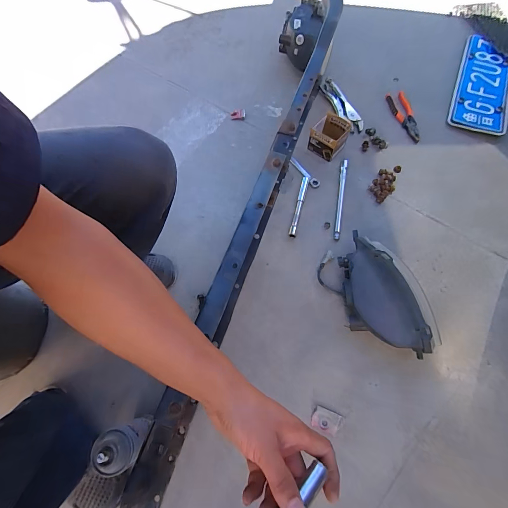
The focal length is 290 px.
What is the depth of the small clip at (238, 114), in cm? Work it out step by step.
Endpoints: (230, 114), (245, 114)
True span ~ 4.8 cm
Span in pixels = 245 - 230 = 15 px
Distance = focal length * true span / span in pixels = 290 * 4.8 / 15 = 92.8 cm
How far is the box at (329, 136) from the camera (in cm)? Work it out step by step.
Endpoints: (341, 117), (317, 155)
True span ~ 12.8 cm
Span in pixels = sqrt((341 - 317)**2 + (155 - 117)**2) = 45 px
Distance = focal length * true span / span in pixels = 290 * 12.8 / 45 = 82.5 cm
